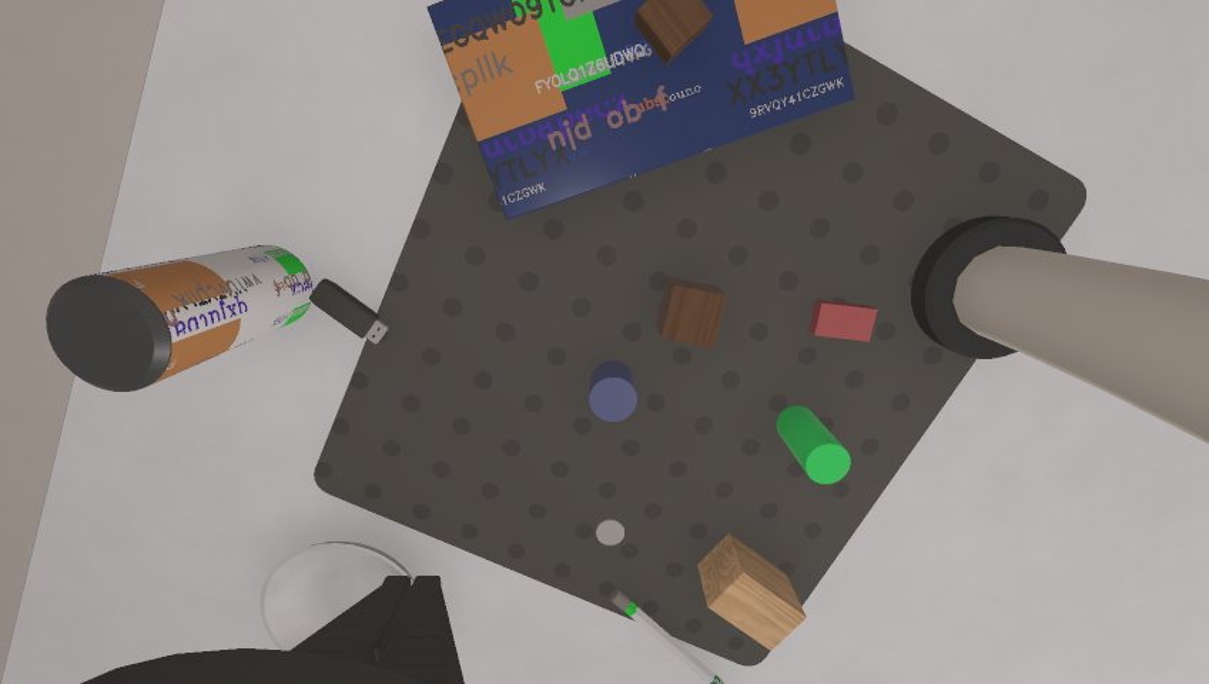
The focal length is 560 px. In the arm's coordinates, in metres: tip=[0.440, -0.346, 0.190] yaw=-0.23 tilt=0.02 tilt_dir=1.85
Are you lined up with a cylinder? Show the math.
Cylinder: at (612, 391)
Spot straight below the gripper: (541, 327)
Gap right in the image ≈ 0.047 m
Gap up in the image ≈ -0.033 m
Image right, in the arm's axes = (cos(yaw), sin(yaw)) = (cos(-0.23), sin(-0.23)) = (0.974, -0.228)
Image up, in the arm's axes = (-sin(yaw), cos(yaw)) = (0.228, 0.974)
Move = gap right × image right + gap up × image up = 0.047 × (0.974, -0.228) + (-0.033) × (0.228, 0.974) = (0.038, -0.043) m
Target = tip + move = (0.440, -0.346) + (0.038, -0.043) = (0.478, -0.389) m
Distance to move = √(0.038² + (-0.043)²) = 0.057 m
Lined up (within 0.02 m)? 0.057 ≥ 0.02, so no
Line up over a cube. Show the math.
Cube: at (690, 312)
Spot straight below the gripper: (541, 327)
Gap right in the image ≈ 0.094 m
Gap up in the image ≈ 0.017 m
Image right, in the arm's axes = (cos(yaw), sin(yaw)) = (cos(-0.23), sin(-0.23)) = (0.974, -0.228)
Image up, in the arm's axes = (-sin(yaw), cos(yaw)) = (0.228, 0.974)
Move = gap right × image right + gap up × image up = 0.094 × (0.974, -0.228) + 0.017 × (0.228, 0.974) = (0.095, -0.005) m
Target = tip + move = (0.440, -0.346) + (0.095, -0.005) = (0.535, -0.351) m
Distance to move = √(0.095² + (-0.005)²) = 0.095 m
Lined up already (within 0.02 m)? 0.095 ≥ 0.02, so no
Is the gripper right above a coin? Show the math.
Coin: at (610, 532)
Spot straight below the gripper: (541, 327)
Gap right in the image ≈ 0.046 m
Gap up in the image ≈ -0.156 m
Image right, in the arm's axes = (cos(yaw), sin(yaw)) = (cos(-0.23), sin(-0.23)) = (0.974, -0.228)
Image up, in the arm's axes = (-sin(yaw), cos(yaw)) = (0.228, 0.974)
Move = gap right × image right + gap up × image up = 0.046 × (0.974, -0.228) + (-0.156) × (0.228, 0.974) = (0.009, -0.162) m
Target = tip + move = (0.440, -0.346) + (0.009, -0.162) = (0.449, -0.508) m
Distance to move = √(0.009² + (-0.162)²) = 0.162 m
Lined up (within 0.02 m)? 0.162 ≥ 0.02, so no
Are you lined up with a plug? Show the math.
Plug: at (348, 311)
Spot straight below the gripper: (541, 327)
Gap right in the image ≈ -0.123 m
Gap up in the image ≈ 0.013 m
Image right, in the arm's axes = (cos(yaw), sin(yaw)) = (cos(-0.23), sin(-0.23)) = (0.974, -0.228)
Image up, in the arm's axes = (-sin(yaw), cos(yaw)) = (0.228, 0.974)
Move = gap right × image right + gap up × image up = -0.123 × (0.974, -0.228) + 0.013 × (0.228, 0.974) = (-0.117, 0.041) m
Target = tip + move = (0.440, -0.346) + (-0.117, 0.041) = (0.323, -0.305) m
Distance to move = √((-0.117)² + 0.041²) = 0.124 m
Lined up (within 0.02 m)? 0.124 ≥ 0.02, so no
